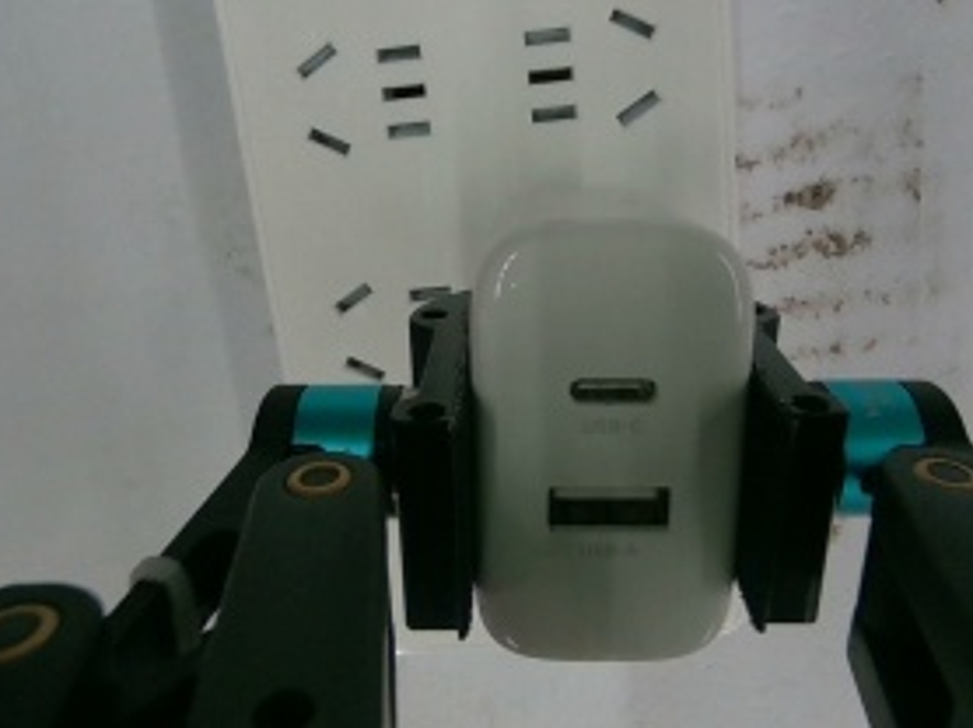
A grasp on the white USB charger requires a jaw opening of about 3 centimeters.
In camera coordinates, the white USB charger has a depth of 9 centimeters.
